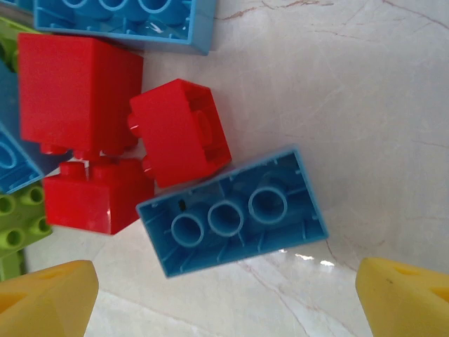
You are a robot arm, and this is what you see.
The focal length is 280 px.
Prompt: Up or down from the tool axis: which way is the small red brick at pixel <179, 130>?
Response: Up.

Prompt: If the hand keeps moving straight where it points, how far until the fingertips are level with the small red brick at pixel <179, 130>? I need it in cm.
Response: 1.6 cm.

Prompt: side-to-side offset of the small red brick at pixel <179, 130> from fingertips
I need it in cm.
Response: Left by 1.5 cm.

